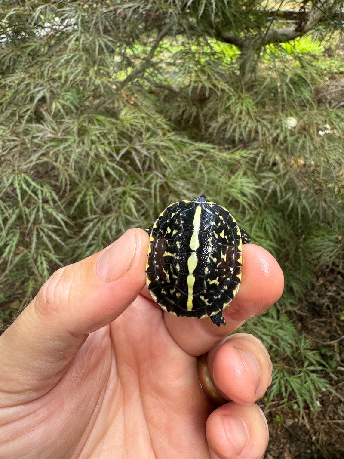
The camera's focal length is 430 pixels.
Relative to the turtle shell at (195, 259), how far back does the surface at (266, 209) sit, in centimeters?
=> 4.0 cm
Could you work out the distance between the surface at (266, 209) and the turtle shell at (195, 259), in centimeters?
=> 5.0 cm
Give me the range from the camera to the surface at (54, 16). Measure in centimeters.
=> 13.9 cm
